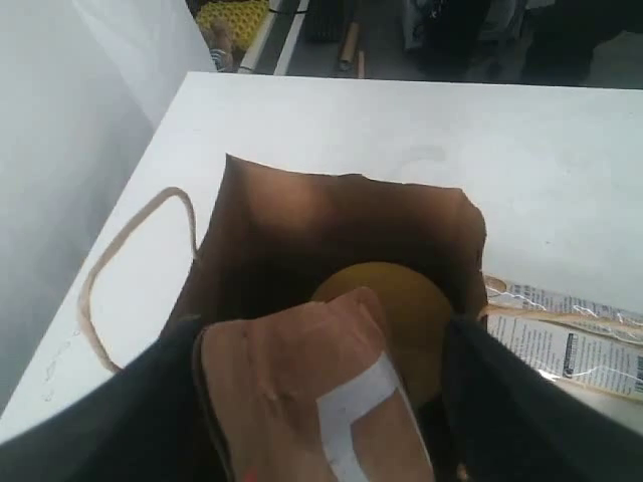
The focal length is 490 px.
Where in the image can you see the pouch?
(302,393)

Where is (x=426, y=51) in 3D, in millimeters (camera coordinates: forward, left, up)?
(1792, -380, 602)

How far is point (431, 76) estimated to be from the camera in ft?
5.727

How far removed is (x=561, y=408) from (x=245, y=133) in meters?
0.660

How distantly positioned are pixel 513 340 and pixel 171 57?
2.178ft

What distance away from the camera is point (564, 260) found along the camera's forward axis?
53.1 cm

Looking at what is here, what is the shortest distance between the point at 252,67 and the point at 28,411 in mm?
1495

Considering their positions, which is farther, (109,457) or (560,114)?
(560,114)

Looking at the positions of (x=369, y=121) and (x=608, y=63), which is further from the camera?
(x=608, y=63)

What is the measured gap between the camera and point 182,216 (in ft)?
2.086

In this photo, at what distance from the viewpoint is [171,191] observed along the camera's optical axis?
2.140 feet

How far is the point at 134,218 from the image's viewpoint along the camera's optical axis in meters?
0.638

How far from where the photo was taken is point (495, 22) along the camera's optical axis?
176.0 cm

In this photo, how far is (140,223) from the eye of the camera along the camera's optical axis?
2.082 feet

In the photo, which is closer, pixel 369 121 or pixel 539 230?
pixel 539 230

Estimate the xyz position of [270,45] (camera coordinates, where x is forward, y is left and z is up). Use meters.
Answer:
(1.939, 0.195, 0.676)

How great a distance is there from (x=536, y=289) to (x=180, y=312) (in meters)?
0.387

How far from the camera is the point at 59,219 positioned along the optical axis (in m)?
0.632
